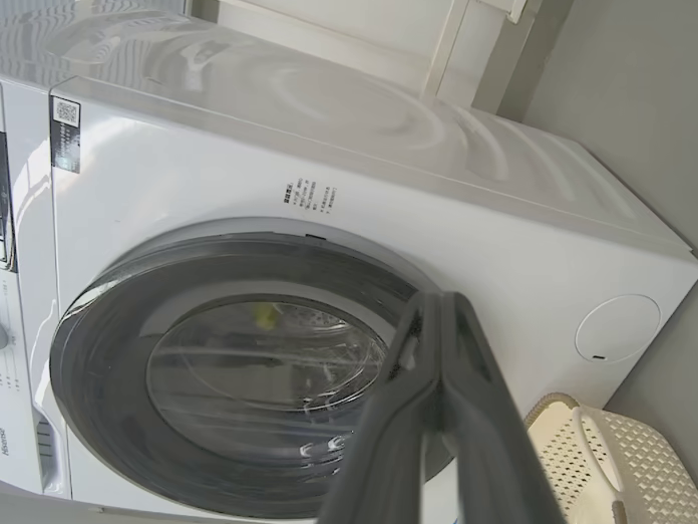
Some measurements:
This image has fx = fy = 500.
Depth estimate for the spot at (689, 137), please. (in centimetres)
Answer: 56.7
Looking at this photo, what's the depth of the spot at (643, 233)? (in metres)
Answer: 0.501
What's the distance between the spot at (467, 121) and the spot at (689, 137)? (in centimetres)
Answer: 28.9
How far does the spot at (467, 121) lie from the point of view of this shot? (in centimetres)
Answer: 65.8
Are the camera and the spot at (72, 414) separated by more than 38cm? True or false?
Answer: true
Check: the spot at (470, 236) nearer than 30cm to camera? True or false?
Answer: false
